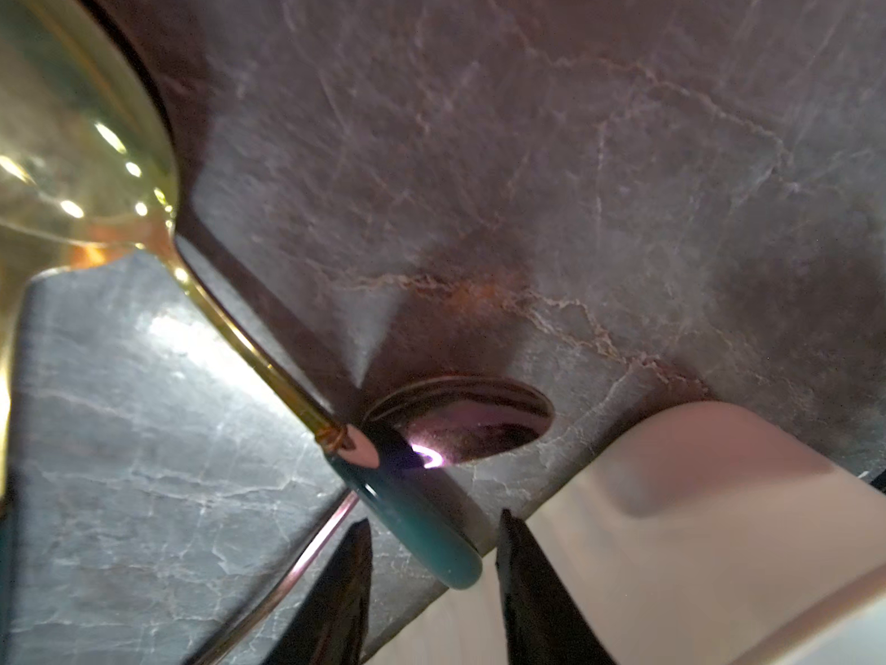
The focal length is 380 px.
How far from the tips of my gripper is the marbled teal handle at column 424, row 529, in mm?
17
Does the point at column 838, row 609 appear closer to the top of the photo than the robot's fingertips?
no
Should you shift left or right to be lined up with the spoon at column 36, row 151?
left
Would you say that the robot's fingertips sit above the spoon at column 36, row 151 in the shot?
no
